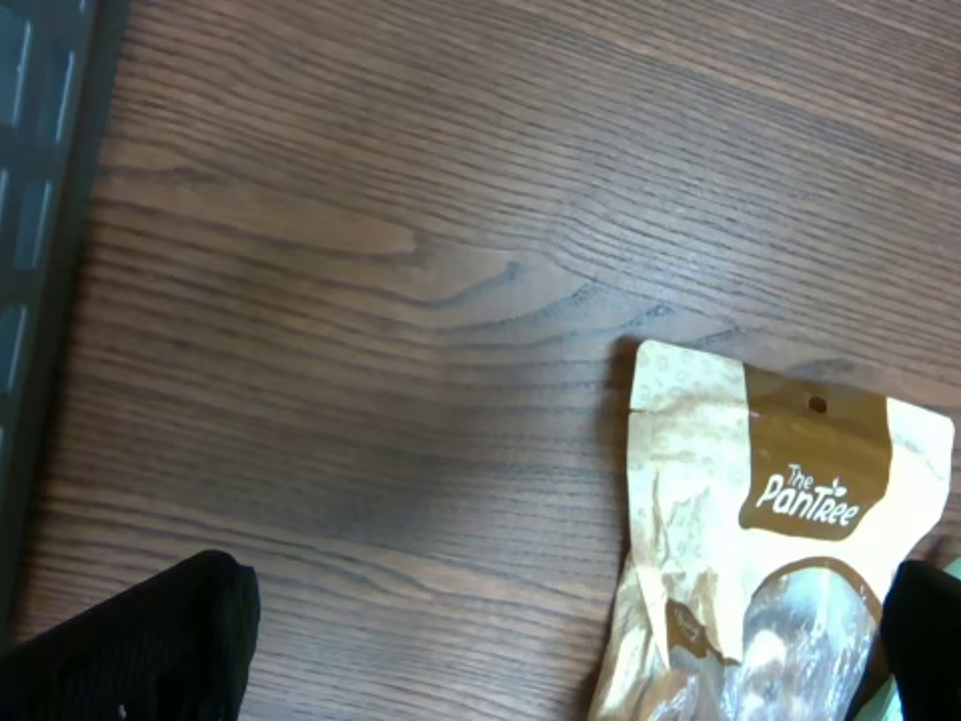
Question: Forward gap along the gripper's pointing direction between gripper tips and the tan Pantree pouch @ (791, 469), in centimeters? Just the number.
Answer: 12.4

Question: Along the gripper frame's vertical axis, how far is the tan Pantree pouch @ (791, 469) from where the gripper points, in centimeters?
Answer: down 6.6

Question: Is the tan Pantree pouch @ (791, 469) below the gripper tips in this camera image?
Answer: no

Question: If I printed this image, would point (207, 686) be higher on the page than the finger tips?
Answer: no

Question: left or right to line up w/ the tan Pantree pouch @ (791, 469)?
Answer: right

